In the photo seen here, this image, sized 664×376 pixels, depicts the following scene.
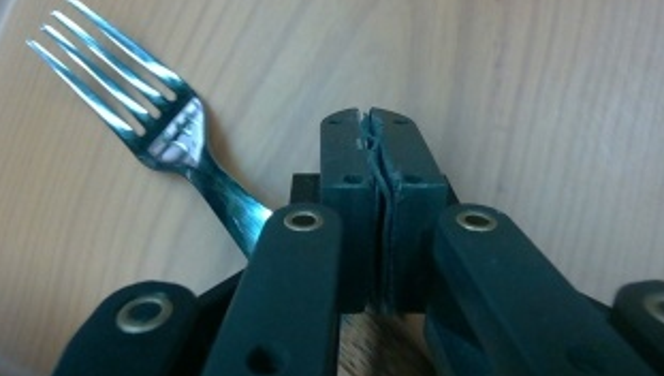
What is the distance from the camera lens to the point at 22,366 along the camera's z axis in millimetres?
124

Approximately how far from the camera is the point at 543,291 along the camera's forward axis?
6.0 centimetres

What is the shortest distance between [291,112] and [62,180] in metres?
0.071

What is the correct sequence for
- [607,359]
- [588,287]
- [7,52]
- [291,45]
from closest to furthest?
1. [607,359]
2. [588,287]
3. [291,45]
4. [7,52]

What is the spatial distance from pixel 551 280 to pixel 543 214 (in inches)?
1.66

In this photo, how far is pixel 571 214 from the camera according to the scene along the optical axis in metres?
0.099

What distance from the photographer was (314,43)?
0.123m

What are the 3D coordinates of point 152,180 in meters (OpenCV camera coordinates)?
(-0.049, -0.002, 0.127)

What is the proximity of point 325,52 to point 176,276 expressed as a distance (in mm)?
70

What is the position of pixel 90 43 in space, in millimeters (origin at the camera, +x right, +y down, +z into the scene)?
(-76, -46, 144)

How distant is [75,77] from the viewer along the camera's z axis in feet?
0.467

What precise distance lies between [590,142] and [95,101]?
13.4cm

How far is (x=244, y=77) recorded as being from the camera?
0.416 ft

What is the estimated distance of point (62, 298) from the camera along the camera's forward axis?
0.414 ft

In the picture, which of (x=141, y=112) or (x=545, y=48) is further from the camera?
(x=141, y=112)

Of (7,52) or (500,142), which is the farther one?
(7,52)

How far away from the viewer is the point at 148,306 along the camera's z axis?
0.062m

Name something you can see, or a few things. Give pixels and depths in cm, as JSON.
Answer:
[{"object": "tray floor", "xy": [575, 73], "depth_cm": 10.5}]
